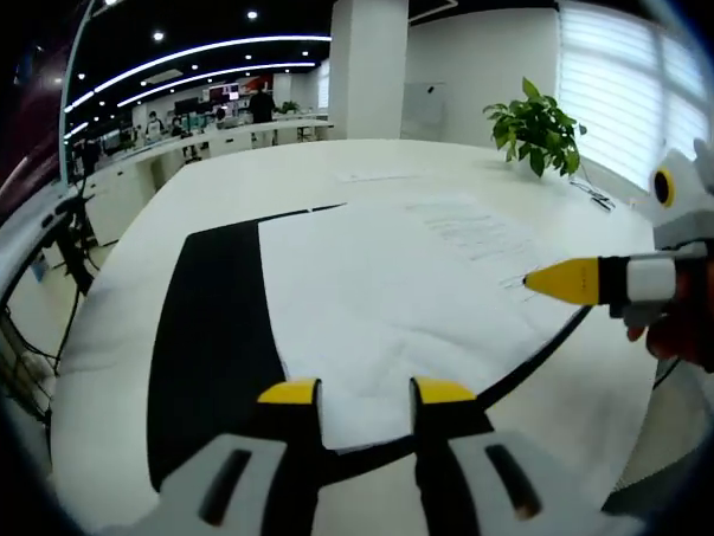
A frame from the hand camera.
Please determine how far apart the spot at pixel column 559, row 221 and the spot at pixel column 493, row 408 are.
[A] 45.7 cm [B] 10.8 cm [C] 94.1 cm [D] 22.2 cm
[A] 45.7 cm
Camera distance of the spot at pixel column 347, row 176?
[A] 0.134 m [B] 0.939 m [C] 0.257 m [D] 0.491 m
[D] 0.491 m
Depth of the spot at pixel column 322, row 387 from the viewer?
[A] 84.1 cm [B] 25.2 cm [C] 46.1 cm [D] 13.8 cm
[D] 13.8 cm
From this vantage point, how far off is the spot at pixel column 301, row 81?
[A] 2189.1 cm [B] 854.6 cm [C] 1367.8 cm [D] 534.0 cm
[D] 534.0 cm
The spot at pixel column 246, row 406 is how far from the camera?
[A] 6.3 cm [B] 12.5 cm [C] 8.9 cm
[B] 12.5 cm
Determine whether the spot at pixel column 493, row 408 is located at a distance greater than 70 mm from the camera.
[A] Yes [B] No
[A] Yes
